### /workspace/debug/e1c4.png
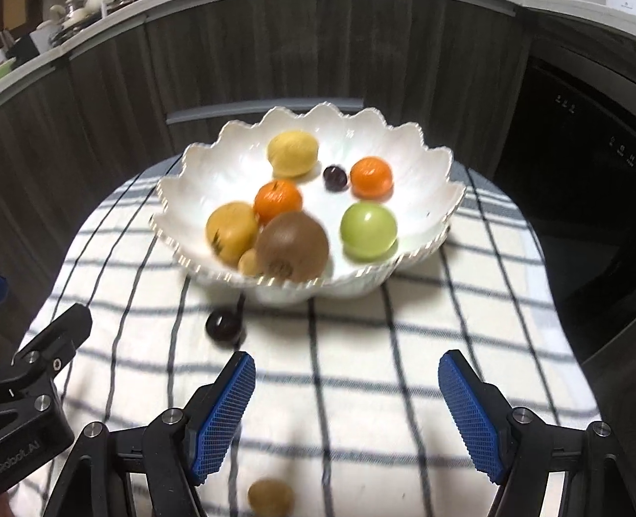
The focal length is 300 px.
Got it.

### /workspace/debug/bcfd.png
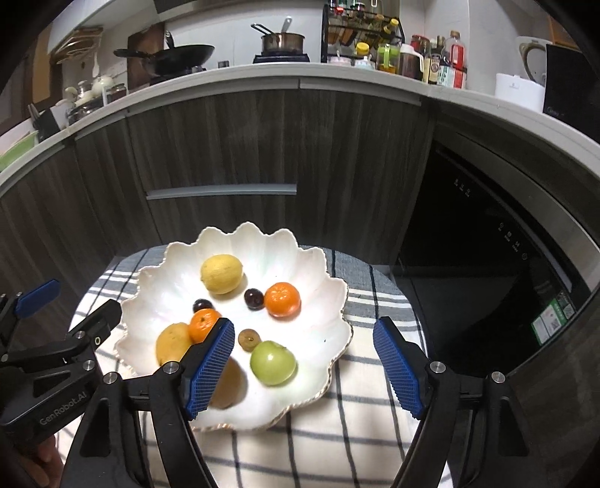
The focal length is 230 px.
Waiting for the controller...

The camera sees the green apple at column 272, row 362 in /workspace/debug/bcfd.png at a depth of 21.3 cm.
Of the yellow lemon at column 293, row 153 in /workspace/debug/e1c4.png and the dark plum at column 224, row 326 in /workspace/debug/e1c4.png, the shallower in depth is the dark plum.
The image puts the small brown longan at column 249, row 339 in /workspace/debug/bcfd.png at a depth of 25.5 cm.
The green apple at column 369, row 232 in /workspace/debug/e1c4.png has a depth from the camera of 23.5 cm.
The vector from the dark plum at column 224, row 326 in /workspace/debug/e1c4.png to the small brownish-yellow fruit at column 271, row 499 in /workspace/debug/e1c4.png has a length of 12.5 cm.
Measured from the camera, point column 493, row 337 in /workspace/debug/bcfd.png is 32.2 cm away.
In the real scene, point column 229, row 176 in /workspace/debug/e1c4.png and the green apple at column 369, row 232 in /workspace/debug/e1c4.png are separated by 19.2 cm, point to point.
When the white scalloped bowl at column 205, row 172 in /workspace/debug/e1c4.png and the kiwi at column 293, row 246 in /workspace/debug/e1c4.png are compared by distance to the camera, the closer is the kiwi.
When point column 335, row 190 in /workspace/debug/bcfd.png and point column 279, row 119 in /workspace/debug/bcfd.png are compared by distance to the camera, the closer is point column 279, row 119 in /workspace/debug/bcfd.png.
